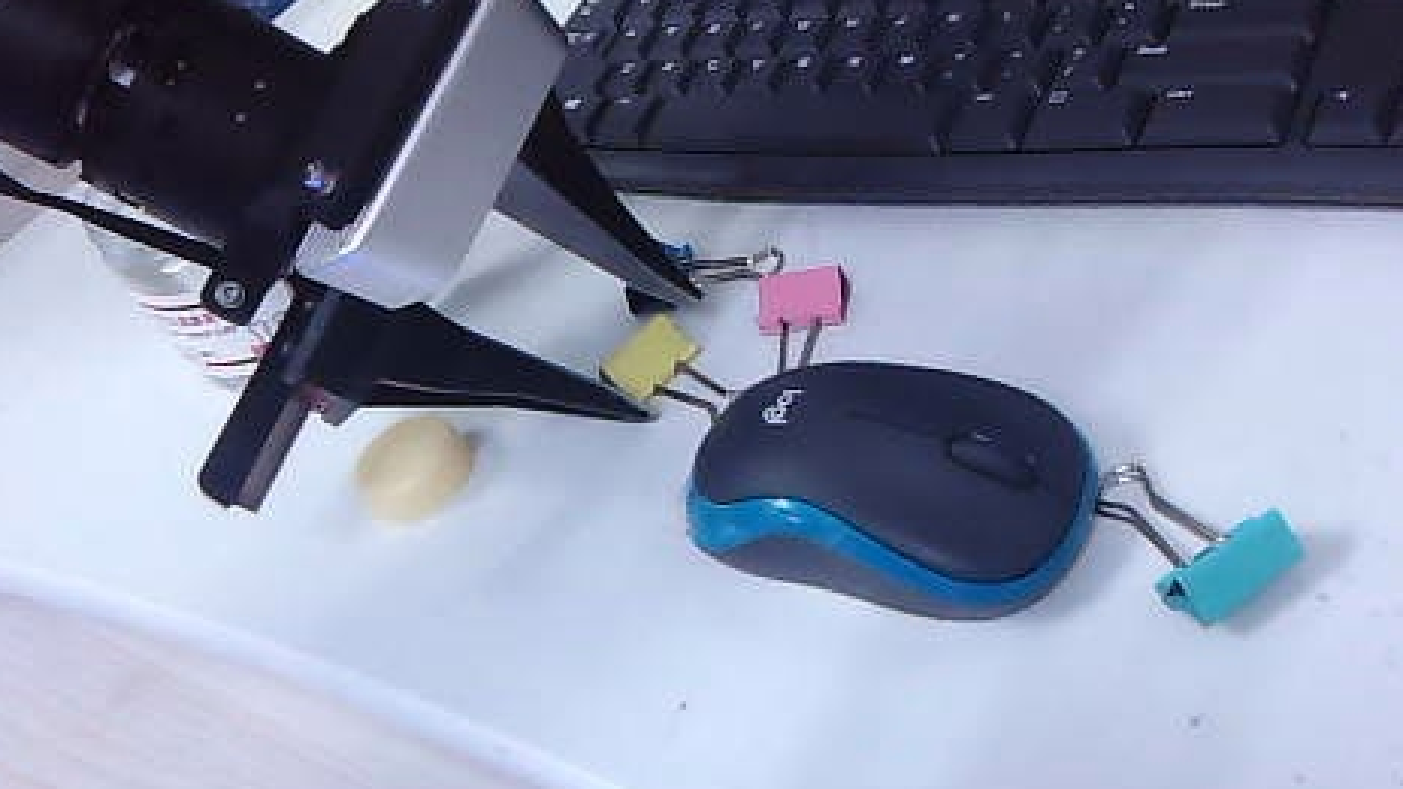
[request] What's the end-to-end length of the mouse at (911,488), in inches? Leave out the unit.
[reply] 3.5
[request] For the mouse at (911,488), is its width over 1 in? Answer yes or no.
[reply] Yes
